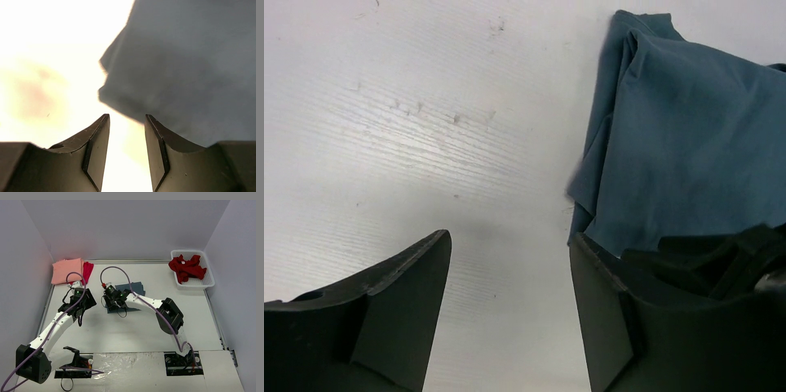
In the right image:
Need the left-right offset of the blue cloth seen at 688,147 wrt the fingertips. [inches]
6.3 inches to the right
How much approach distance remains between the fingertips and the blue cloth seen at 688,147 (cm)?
~14.3 centimeters
